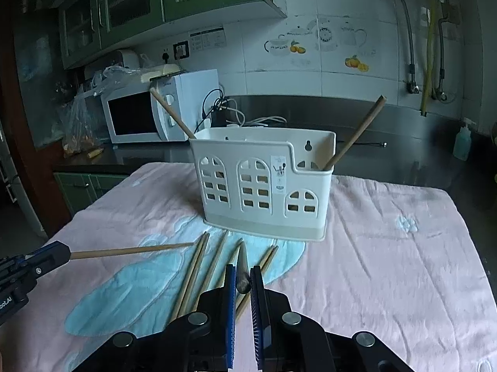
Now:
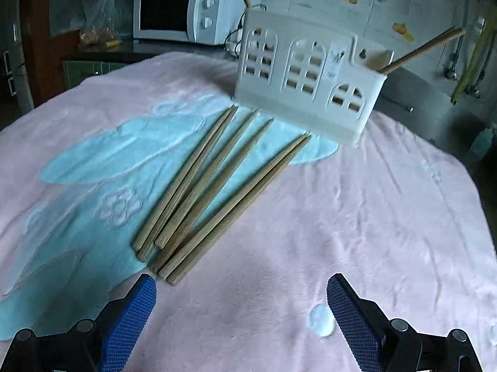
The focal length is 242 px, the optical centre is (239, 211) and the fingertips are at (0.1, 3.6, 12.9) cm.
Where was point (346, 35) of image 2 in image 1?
[282, 145]
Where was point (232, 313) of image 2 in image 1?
out of view
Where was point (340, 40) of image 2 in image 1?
[278, 151]
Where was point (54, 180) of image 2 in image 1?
[77, 332]
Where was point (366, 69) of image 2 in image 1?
[311, 172]
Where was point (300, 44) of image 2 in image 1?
[244, 165]
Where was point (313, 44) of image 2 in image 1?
[255, 163]
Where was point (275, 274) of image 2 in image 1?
out of view
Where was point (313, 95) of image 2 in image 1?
[270, 209]
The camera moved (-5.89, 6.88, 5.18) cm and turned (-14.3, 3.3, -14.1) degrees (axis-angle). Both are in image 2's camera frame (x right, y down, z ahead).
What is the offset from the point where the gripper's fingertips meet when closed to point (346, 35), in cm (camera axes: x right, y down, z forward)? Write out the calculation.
In image 1: (282, 145)
Lens distortion: too large to triangulate
Estimated depth ≈ 19.6 cm
Right of the camera ≈ 11.9 cm
Down from the camera ≈ -19.7 cm
From the fingertips = (right, down, depth) − fingertips = (11.9, -19.7, 19.6) − (0.1, 3.6, 12.9) = (11.8, -23.3, 6.7) cm
Between the fingers? no
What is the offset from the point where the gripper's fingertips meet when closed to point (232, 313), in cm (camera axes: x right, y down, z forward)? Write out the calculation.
In image 1: out of view, so can't triangulate
Estimated depth ≈ 13.5 cm
Right of the camera ≈ -0.5 cm
Down from the camera ≈ 6.1 cm
From the fingertips = (right, down, depth) − fingertips = (-0.5, 6.1, 13.5) − (0.1, 3.6, 12.9) = (-0.6, 2.5, 0.6) cm
Between the fingers? no
